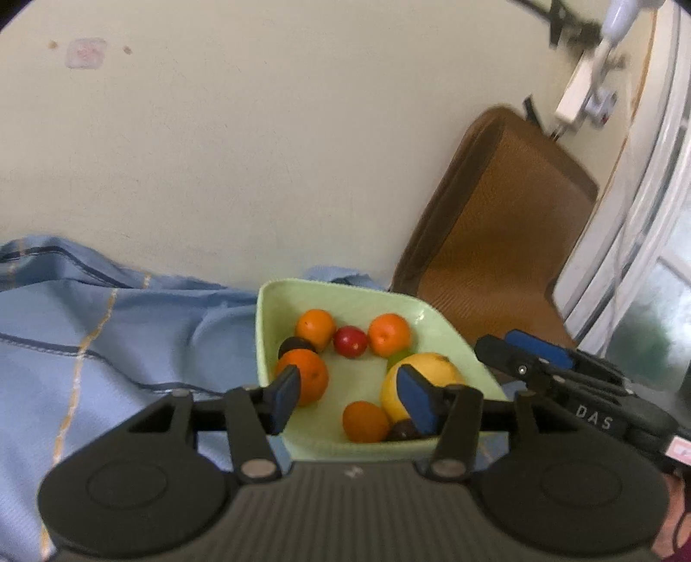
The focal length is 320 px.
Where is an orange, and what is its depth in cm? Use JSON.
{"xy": [313, 369], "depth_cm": 20.4}
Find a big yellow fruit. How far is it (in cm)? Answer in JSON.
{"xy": [435, 367], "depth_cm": 20.5}
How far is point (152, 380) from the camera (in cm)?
18.1
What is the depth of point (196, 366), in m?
0.21
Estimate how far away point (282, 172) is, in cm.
25.3
